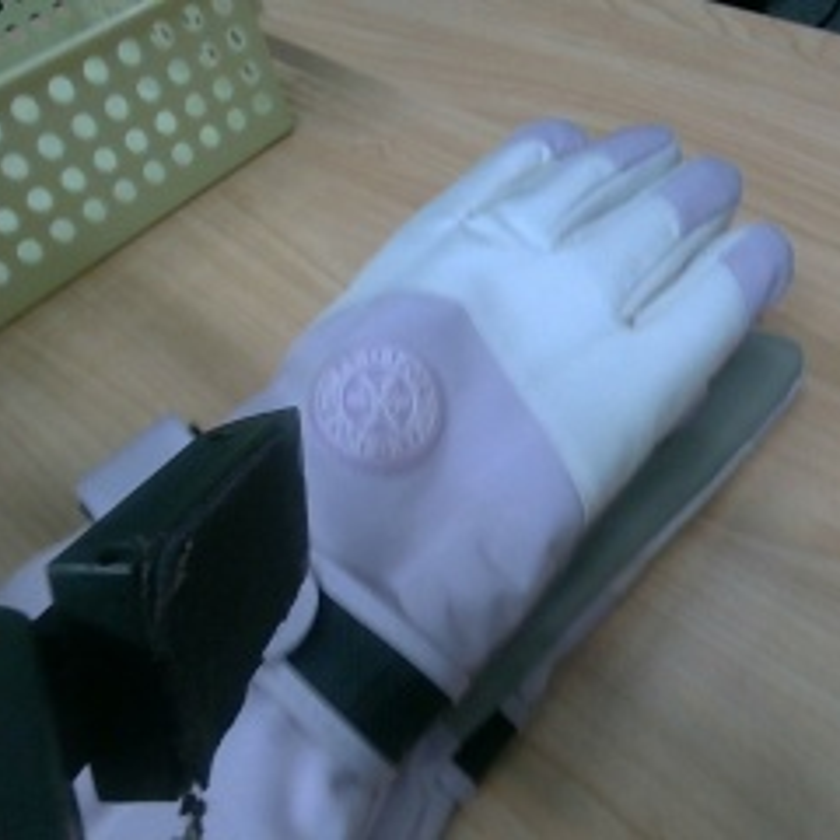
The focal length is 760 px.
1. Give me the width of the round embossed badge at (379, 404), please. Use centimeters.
2.9 cm.
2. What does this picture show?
It shows a black gripper over a pair of light purple and white gloves on a wooden surface, near a perforated plastic basket.
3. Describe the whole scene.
A pair of pale purple and white padded gloves lies stacked on a light wood-grain surface, with dark straps at the wrists. A yellow-green plastic basket with round holes sits behind them, and a black gripper reaches in over the gloves.
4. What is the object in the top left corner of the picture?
A yellow-green plastic basket with holes
